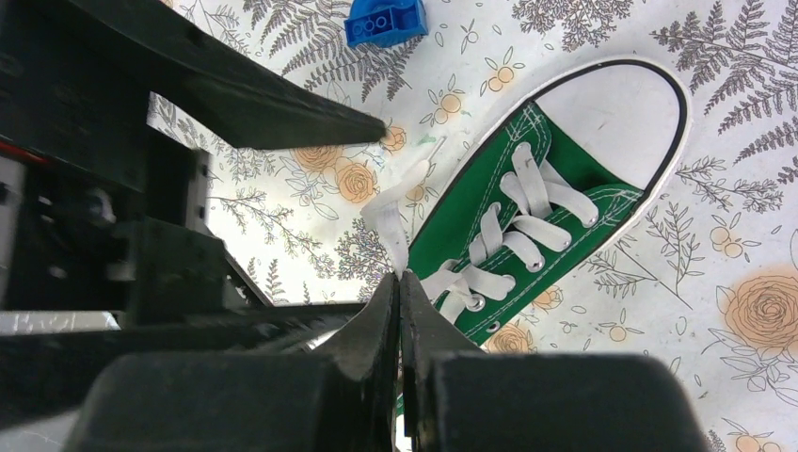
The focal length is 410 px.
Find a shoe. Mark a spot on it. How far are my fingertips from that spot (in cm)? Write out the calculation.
Where the fingertips would meet: at (400, 280), depth ≈ 14.9 cm
Shoe: at (558, 179), depth ≈ 20.2 cm
Forward = object depth − fingertip depth = 20.2 − 14.9 = 5.3 cm
Right of the fingertips ≈ 7.8 cm
Down from the fingertips ≈ -4.4 cm
Distance = √(forward² + right² + down²) = √(5.3² + 7.8² + (-4.4)²) = 10.4 cm
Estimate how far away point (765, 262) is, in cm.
21.7
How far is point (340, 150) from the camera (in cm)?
28.5
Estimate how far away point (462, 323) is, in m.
0.201
